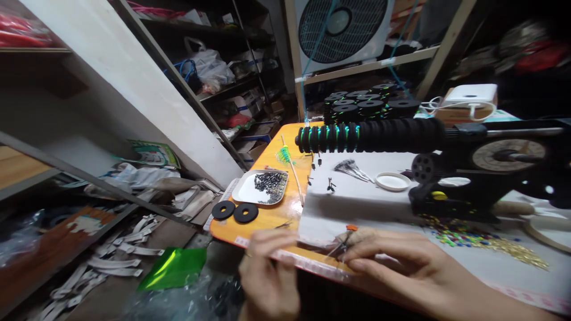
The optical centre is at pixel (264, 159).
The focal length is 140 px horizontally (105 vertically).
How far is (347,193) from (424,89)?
0.626 meters

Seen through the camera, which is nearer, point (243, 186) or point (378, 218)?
point (378, 218)

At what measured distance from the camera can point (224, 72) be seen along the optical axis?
0.958 metres

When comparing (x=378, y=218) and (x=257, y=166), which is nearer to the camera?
(x=378, y=218)

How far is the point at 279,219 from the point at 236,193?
0.480 feet

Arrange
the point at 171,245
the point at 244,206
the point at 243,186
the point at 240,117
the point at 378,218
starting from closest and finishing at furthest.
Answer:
the point at 378,218
the point at 244,206
the point at 243,186
the point at 171,245
the point at 240,117

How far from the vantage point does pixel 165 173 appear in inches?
32.30

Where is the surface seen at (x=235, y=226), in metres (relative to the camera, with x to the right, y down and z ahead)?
(-0.062, 0.192, 0.308)

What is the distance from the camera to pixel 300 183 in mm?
363

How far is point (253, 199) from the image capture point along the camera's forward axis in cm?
35.5

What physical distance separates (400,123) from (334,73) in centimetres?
43.0

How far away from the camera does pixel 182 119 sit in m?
0.733

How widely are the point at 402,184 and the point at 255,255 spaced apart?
31.8 centimetres

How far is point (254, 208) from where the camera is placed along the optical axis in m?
0.324

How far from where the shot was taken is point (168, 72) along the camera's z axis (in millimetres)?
711

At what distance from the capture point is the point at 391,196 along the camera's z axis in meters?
0.269

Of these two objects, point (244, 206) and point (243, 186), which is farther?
point (243, 186)

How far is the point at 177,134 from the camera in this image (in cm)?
70.9

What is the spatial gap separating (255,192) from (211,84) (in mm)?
919

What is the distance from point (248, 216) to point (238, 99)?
1.310m

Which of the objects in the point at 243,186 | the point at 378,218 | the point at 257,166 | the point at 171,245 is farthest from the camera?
the point at 171,245

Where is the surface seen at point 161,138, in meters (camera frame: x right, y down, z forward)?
(-0.500, -0.132, 0.688)

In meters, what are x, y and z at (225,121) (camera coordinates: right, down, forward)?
(-0.339, -0.427, 1.220)
